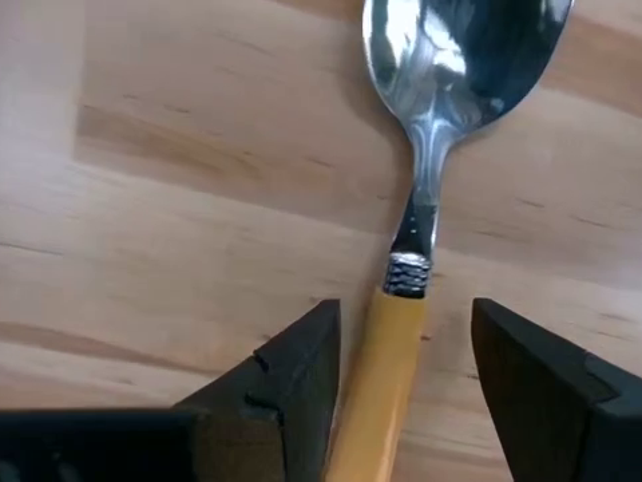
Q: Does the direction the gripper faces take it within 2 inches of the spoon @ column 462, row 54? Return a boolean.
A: false
